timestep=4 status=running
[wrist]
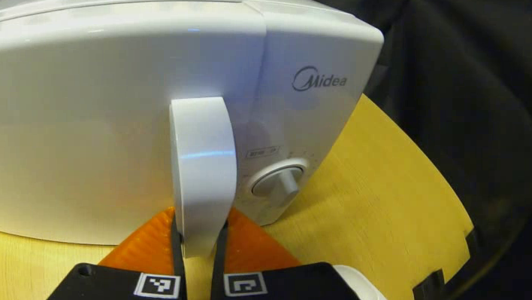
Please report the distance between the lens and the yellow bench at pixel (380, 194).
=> Approximately 0.320 m.
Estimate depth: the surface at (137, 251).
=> Approximately 0.086 m.
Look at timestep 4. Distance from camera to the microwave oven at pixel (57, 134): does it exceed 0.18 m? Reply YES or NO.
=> NO.
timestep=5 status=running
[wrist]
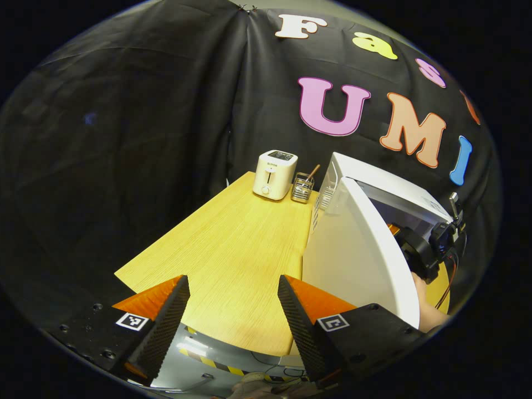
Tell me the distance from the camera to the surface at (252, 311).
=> Approximately 0.259 m.
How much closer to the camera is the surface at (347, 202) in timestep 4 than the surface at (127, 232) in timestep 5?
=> 0.124 m.
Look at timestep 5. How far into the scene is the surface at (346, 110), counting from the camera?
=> Approximately 0.619 m.
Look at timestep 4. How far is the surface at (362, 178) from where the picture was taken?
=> Approximately 0.339 m.
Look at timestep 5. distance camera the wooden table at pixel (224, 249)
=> Approximately 0.385 m.
